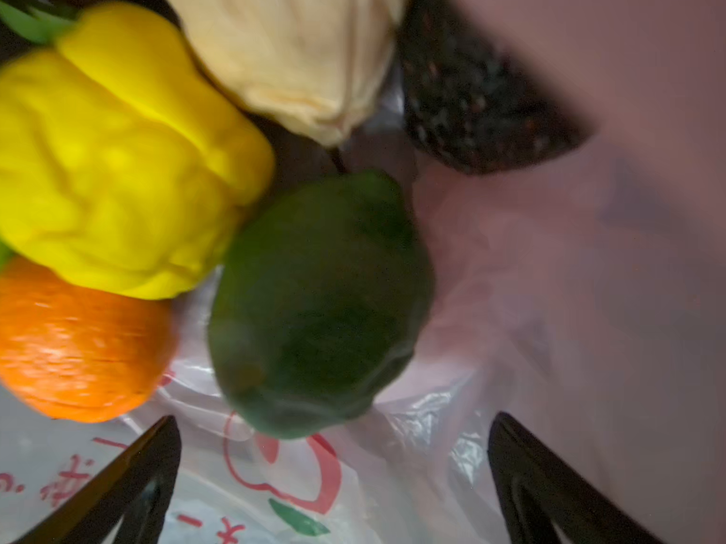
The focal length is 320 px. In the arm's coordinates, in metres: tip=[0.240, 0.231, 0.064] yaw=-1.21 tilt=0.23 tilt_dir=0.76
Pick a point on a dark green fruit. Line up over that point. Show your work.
Dark green fruit: at (319, 310)
Spot straight below the gripper: (326, 434)
Gap right in the image: about -0.001 m
Gap up in the image: about 0.039 m
Image right, in the arm's axes = (cos(yaw), sin(yaw)) = (cos(-1.21), sin(-1.21)) = (0.353, -0.936)
Image up, in the arm's axes = (-sin(yaw), cos(yaw)) = (0.936, 0.353)
Move = gap right * image right + gap up * image up = -0.001 * (0.353, -0.936) + 0.039 * (0.936, 0.353) = (0.036, 0.015) m
New position = tip + move = (0.240, 0.231) + (0.036, 0.015) = (0.276, 0.246) m
Length of the move = sqrt(0.036^2 + 0.015^2) = 0.039 m
Lined up before moving (within 0.02 m)? 0.039 >= 0.02, so no
